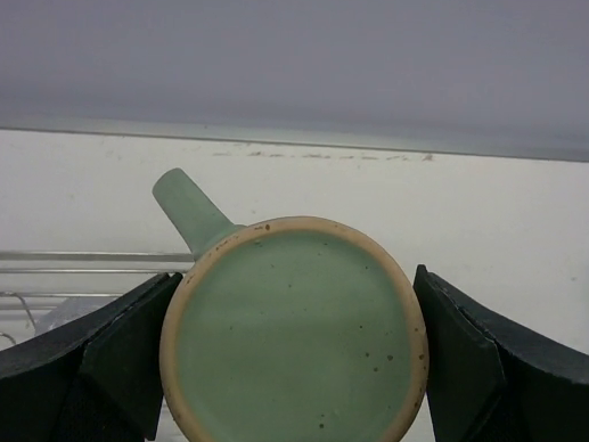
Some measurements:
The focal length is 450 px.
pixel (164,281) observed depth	13.8 cm
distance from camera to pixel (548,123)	61.4 cm
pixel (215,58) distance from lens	46.6 cm
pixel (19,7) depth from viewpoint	40.3 cm
